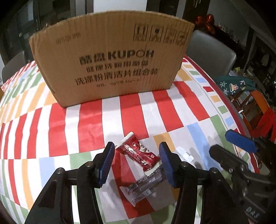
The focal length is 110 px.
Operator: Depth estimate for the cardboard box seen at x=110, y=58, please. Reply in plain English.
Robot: I'd estimate 12.2 centimetres.
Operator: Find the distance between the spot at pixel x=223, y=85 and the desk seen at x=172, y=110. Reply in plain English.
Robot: About 47.3 centimetres apart.
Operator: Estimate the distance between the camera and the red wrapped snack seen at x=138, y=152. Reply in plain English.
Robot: Looks like 12.8 centimetres.
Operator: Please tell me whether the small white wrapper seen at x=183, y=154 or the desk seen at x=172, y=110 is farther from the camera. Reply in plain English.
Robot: The desk, by depth.
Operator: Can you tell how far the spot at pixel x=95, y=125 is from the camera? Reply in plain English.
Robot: I'd say 16.1 centimetres.
